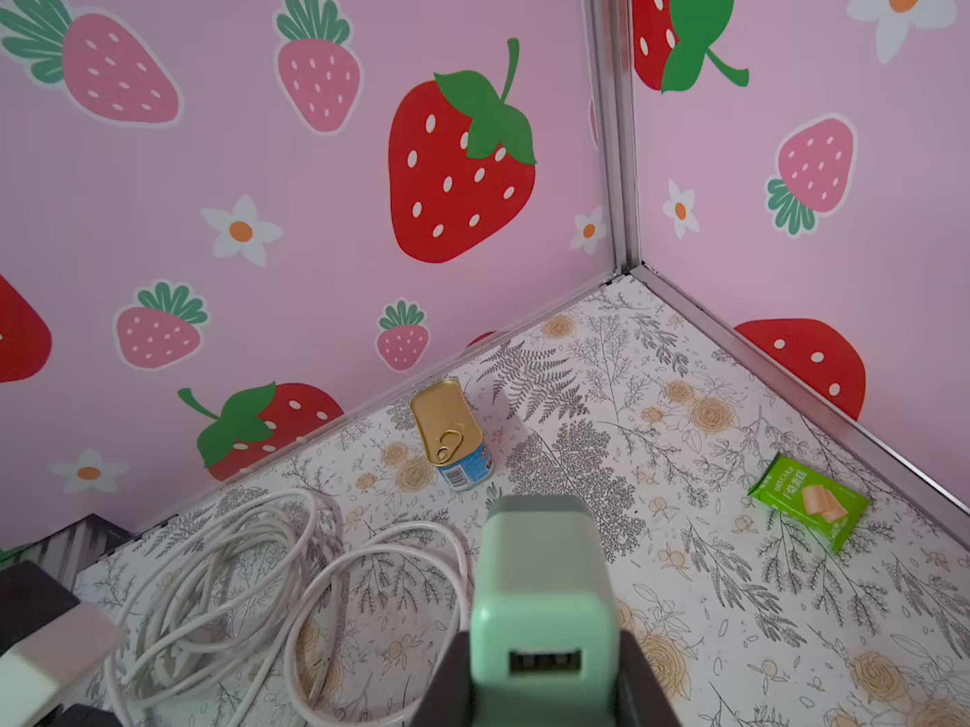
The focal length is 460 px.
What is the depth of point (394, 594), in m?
0.40
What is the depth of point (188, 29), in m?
0.35
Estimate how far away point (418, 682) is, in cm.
35.2
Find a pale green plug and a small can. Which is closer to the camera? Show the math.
Pale green plug: pixel (546, 638), depth ≈ 7.6 cm
Small can: pixel (450, 431), depth ≈ 43.6 cm
Comparison: 7.6 < 43.6
Closer to the camera: pale green plug
